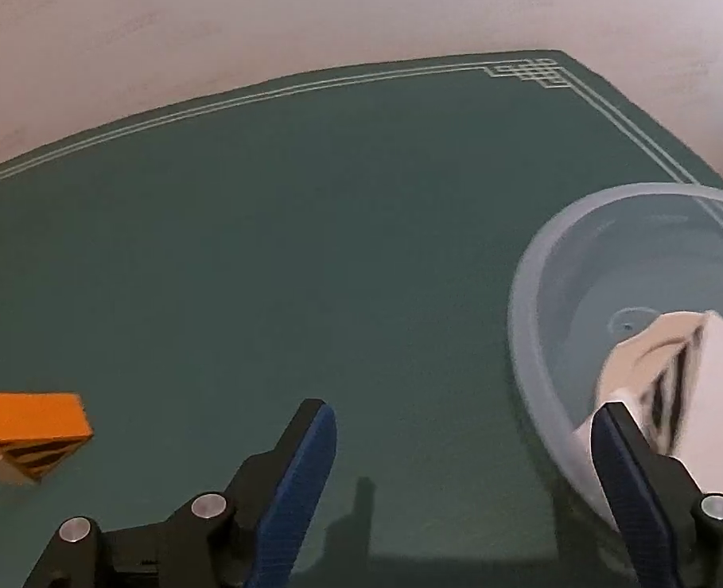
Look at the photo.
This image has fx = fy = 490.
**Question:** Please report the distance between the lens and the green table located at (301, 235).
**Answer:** 287 mm

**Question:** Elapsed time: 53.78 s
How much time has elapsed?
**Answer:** 53.78 s

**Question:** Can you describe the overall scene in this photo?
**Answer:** A dark green surface with a pale line border fills most of the view, with a light, pinkish area beyond its edge. A translucent tub on the right holds white, beige and black-striped items, and an orange block-like object sits at the left edge. Two dark gripper fingers with blue inner faces reach in from the bottom.

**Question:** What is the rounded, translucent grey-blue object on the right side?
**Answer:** It is a plastic tub or basin.

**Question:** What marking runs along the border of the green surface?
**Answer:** Pale double lines with a geometric corner motif

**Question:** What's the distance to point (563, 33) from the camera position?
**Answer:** 461 mm

